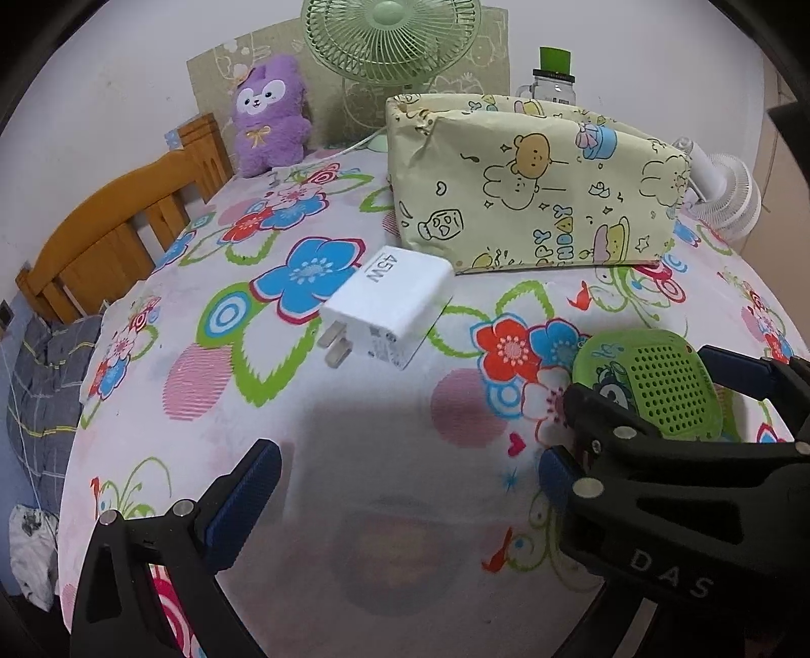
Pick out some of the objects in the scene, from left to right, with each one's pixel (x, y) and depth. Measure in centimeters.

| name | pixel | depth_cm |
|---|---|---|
| white power adapter | [385, 311] | 13.6 |
| yellow cartoon storage bag | [480, 183] | 13.4 |

